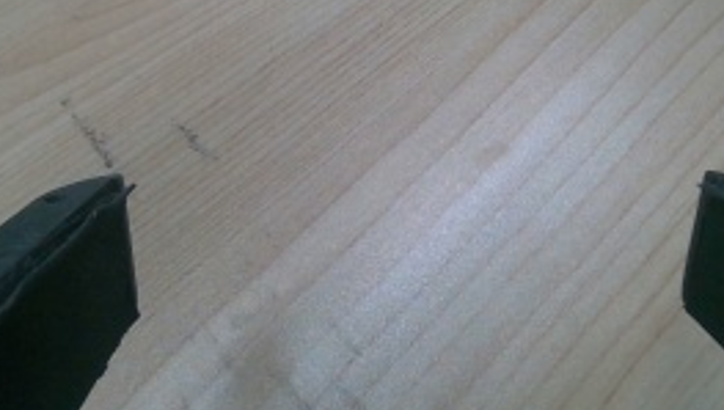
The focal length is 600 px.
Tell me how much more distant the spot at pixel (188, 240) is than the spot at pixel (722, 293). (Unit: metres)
0.059m
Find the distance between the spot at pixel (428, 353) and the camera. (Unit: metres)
0.135m
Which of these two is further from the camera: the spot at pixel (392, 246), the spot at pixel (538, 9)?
The spot at pixel (538, 9)
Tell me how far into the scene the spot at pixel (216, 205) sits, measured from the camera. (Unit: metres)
0.152m
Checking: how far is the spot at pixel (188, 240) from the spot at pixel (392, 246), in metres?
0.051m
